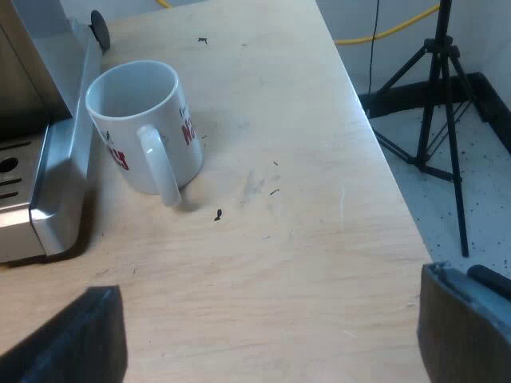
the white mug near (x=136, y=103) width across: 7.7 cm
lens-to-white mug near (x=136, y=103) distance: 46.3 cm
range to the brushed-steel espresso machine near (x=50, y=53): 45.5 cm
